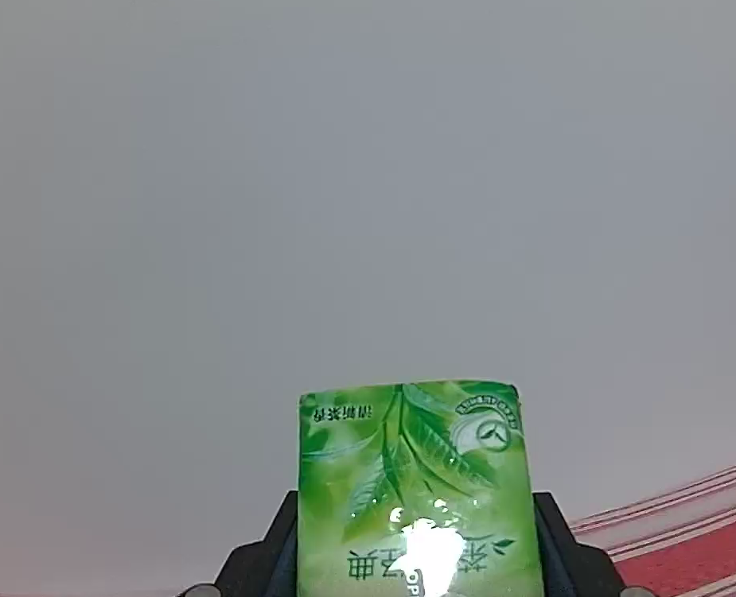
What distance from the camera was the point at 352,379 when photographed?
14.34 inches

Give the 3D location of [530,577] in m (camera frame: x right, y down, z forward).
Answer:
(0.034, 0.058, 0.087)

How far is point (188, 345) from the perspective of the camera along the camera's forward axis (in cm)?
36.9

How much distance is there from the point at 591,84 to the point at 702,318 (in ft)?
0.696

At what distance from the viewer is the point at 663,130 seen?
32.0cm

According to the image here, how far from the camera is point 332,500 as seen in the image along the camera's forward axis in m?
0.101

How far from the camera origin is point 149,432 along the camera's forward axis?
385mm

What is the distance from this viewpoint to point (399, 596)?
0.088m

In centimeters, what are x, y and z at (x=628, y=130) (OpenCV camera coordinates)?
(19.4, -13.6, 32.4)

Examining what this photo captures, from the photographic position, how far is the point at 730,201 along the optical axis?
323 mm

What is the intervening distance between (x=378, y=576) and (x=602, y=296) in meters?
0.321

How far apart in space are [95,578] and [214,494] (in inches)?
8.93

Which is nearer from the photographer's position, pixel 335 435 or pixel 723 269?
pixel 335 435

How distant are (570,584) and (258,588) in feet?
0.197

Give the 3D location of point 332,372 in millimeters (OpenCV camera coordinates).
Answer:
(-26, 55, 365)

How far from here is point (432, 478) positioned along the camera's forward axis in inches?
4.00

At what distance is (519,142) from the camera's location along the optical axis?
33.3cm

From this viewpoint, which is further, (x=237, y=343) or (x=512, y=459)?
(x=237, y=343)

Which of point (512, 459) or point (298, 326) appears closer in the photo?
point (512, 459)

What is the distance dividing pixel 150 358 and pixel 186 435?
71mm

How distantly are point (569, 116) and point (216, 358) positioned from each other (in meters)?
0.323
